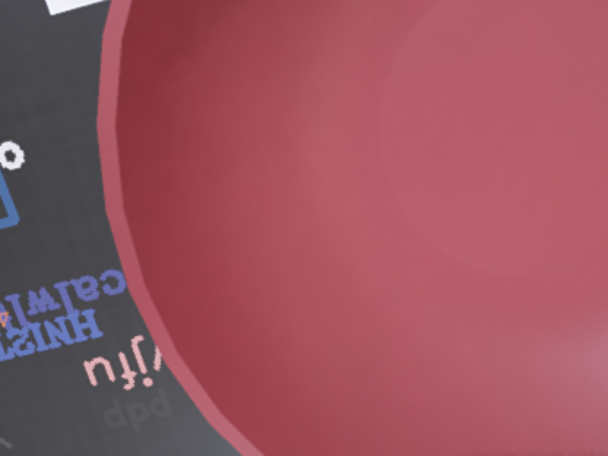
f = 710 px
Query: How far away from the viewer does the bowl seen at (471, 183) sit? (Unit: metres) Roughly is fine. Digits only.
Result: 0.16
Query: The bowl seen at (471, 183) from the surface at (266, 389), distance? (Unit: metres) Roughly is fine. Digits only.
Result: 0.06
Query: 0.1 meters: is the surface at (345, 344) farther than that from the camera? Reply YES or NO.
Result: YES
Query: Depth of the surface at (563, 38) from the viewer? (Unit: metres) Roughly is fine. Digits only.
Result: 0.15
